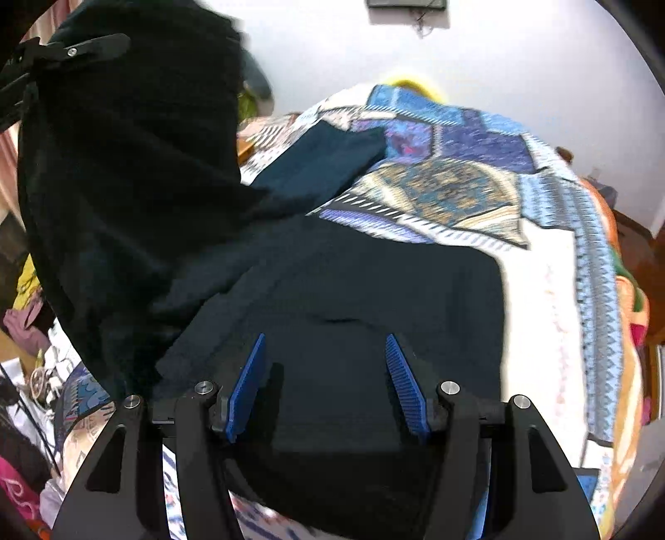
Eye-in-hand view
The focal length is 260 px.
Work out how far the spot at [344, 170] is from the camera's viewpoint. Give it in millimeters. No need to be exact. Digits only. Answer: 370
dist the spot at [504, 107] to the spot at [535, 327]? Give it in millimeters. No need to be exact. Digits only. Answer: 1410
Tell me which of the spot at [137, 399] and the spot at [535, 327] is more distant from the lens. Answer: spot at [535, 327]
